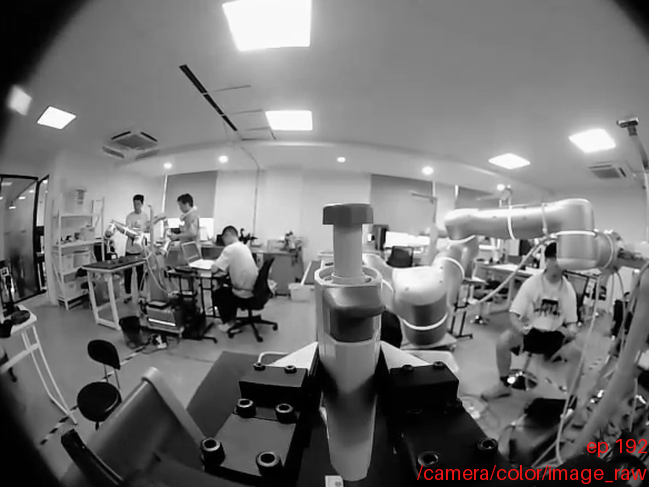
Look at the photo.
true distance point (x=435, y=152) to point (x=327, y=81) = 2.6 m
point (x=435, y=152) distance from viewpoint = 3.7 m
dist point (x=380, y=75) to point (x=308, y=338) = 2.8 m
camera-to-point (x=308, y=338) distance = 2.4 m
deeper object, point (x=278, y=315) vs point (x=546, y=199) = point (x=546, y=199)
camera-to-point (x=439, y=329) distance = 0.4 m
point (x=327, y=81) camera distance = 2.0 m
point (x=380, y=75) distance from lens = 1.8 m
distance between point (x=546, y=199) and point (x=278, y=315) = 6.9 m
